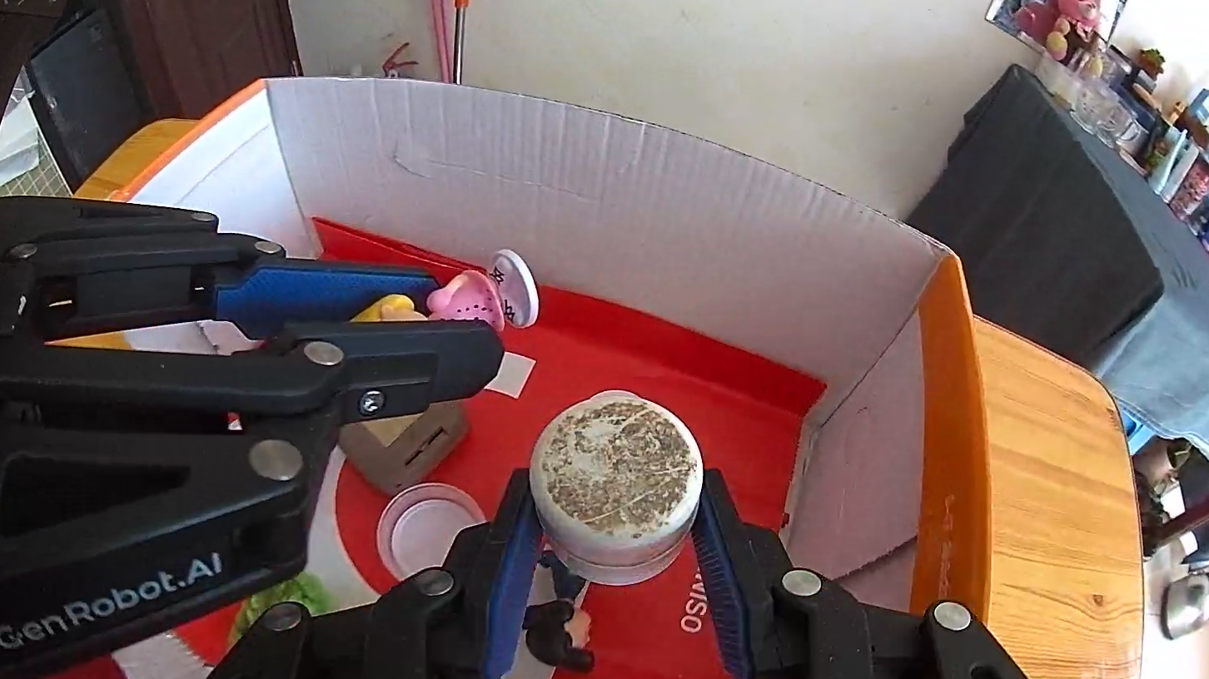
1. If the white lid and the squat round jar swapped places, would the white lid look bigger to the camera afterward?
A: no
B: yes
B
2. If the white lid and the squat round jar swapped places, which way would the squat round jar have to move across the image, right or left?
A: right
B: left
B
3. Counting sideways only, which of the squat round jar or the white lid sits farther from the right side of the frame?
A: the squat round jar
B: the white lid
B
4. Dragging both straight at the camera, does the white lid reach it after the squat round jar?
A: no
B: yes
B
